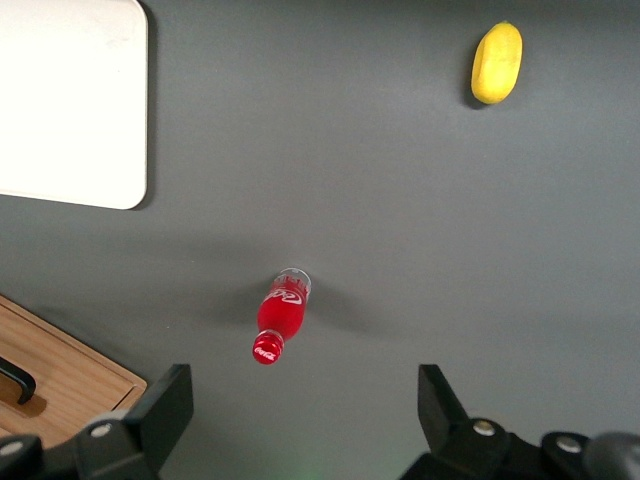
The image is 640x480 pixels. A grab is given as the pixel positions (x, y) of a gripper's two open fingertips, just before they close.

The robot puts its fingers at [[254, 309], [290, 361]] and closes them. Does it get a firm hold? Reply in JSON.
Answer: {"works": true}

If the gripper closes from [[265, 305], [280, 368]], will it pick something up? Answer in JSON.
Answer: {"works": true}

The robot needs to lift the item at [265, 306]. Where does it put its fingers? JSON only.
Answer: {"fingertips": [[240, 335], [303, 330]]}

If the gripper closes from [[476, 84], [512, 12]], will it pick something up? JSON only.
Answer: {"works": false, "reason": "finger_hits_object"}

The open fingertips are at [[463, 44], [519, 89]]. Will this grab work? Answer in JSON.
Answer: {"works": true}

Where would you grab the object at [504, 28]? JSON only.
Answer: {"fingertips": [[473, 36], [510, 97]]}

